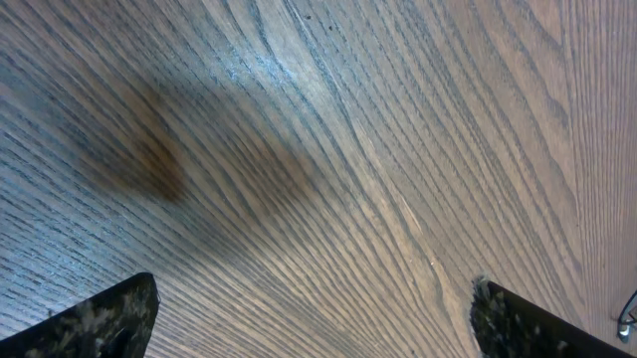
- The spot at pixel [476, 147] or the spot at pixel [189, 87]: which one is farther away from the camera?
= spot at pixel [476, 147]
- Between the spot at pixel [476, 147] and the spot at pixel [206, 29], how far is it? (in centimetres) Just the number.
= 14.5
- distance from camera to the spot at pixel [206, 29]? (in centimetres) Just the number.
= 10.2
- what depth is the spot at pixel [511, 61] at
(in centimetres) Just the number.
= 16.1
